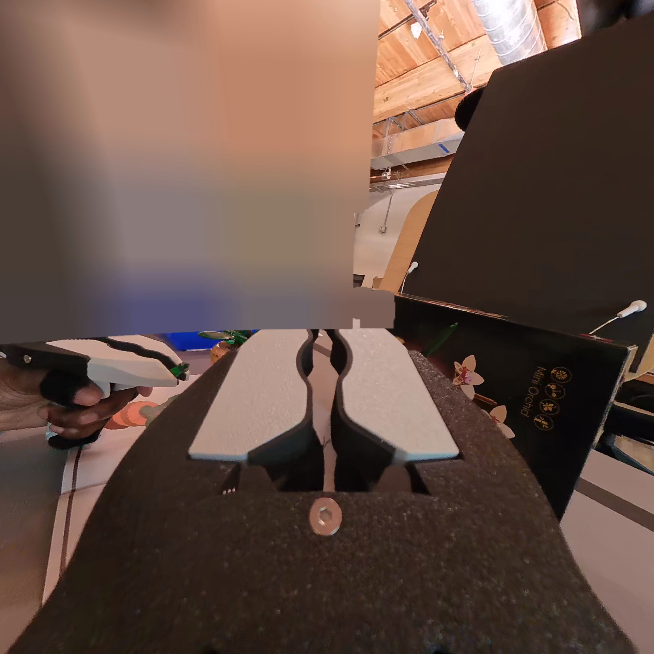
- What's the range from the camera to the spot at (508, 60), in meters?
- ~1.991 m
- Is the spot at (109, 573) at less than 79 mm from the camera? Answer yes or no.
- yes
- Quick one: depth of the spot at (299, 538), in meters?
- ~0.047 m
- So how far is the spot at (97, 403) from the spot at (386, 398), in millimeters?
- ~250 mm
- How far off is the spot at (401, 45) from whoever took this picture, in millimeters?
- ~2987 mm
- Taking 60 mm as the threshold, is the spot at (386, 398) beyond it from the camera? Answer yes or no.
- yes
